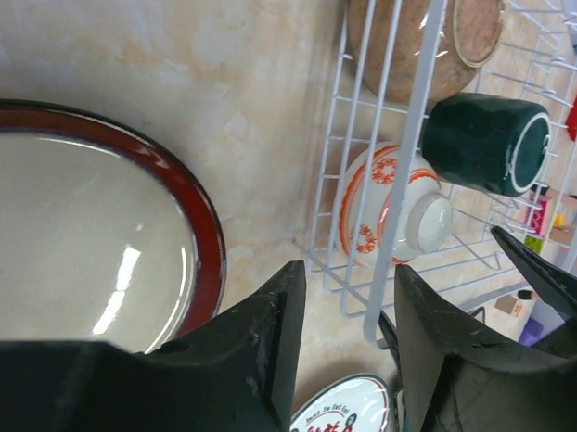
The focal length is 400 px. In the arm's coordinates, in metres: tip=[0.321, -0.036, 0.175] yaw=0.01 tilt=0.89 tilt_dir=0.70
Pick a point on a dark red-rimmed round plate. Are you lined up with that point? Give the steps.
Dark red-rimmed round plate: pixel (87, 249)
Going straight down, the gripper lands at: (188, 197)
Error right in the picture ≈ -0.056 m
Error up in the picture ≈ -0.023 m
Picture right, in the arm's axes = (cos(yaw), sin(yaw)) = (cos(0.01), sin(0.01)) = (1.000, 0.010)
Picture up, in the arm's axes = (-sin(yaw), cos(yaw)) = (-0.010, 1.000)
Move = error right · picture right + error up · picture up = -0.056 · (1.000, 0.010) + (-0.023) · (-0.010, 1.000) = (-0.056, -0.024) m
New position = tip + move = (0.321, -0.036) + (-0.056, -0.024) = (0.265, -0.060) m
Length of the move = √((-0.056)² + (-0.024)²) = 0.061 m
Lined up (within 0.02 m)? 0.061 ≥ 0.02, so no
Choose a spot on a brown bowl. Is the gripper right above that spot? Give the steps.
Brown bowl: pixel (472, 20)
Going straight down, the gripper lands at: (188, 197)
Error right in the picture ≈ 0.178 m
Error up in the picture ≈ 0.106 m
Picture right, in the arm's axes = (cos(yaw), sin(yaw)) = (cos(0.01), sin(0.01)) = (1.000, 0.010)
Picture up, in the arm's axes = (-sin(yaw), cos(yaw)) = (-0.010, 1.000)
Move = error right · picture right + error up · picture up = 0.178 · (1.000, 0.010) + 0.106 · (-0.010, 1.000) = (0.177, 0.108) m
New position = tip + move = (0.321, -0.036) + (0.177, 0.108) = (0.498, 0.072) m
Length of the move = √(0.177² + 0.108²) = 0.207 m
Lined up (within 0.02 m)? 0.207 ≥ 0.02, so no
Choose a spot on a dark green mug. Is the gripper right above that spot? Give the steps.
Dark green mug: pixel (486, 134)
Going straight down, the gripper lands at: (188, 197)
Error right in the picture ≈ 0.223 m
Error up in the picture ≈ 0.024 m
Picture right, in the arm's axes = (cos(yaw), sin(yaw)) = (cos(0.01), sin(0.01)) = (1.000, 0.010)
Picture up, in the arm's axes = (-sin(yaw), cos(yaw)) = (-0.010, 1.000)
Move = error right · picture right + error up · picture up = 0.223 · (1.000, 0.010) + 0.024 · (-0.010, 1.000) = (0.223, 0.026) m
New position = tip + move = (0.321, -0.036) + (0.223, 0.026) = (0.544, -0.010) m
Length of the move = √(0.223² + 0.026²) = 0.225 m
Lined up (within 0.02 m)? 0.225 ≥ 0.02, so no
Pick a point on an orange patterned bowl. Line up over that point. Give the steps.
Orange patterned bowl: pixel (426, 212)
Going straight down, the gripper lands at: (188, 197)
Error right in the picture ≈ 0.153 m
Error up in the picture ≈ -0.029 m
Picture right, in the arm's axes = (cos(yaw), sin(yaw)) = (cos(0.01), sin(0.01)) = (1.000, 0.010)
Picture up, in the arm's axes = (-sin(yaw), cos(yaw)) = (-0.010, 1.000)
Move = error right · picture right + error up · picture up = 0.153 · (1.000, 0.010) + (-0.029) · (-0.010, 1.000) = (0.153, -0.027) m
New position = tip + move = (0.321, -0.036) + (0.153, -0.027) = (0.474, -0.063) m
Length of the move = √(0.153² + (-0.027)²) = 0.155 m
Lined up before the move (within 0.02 m)? 0.155 ≥ 0.02, so no
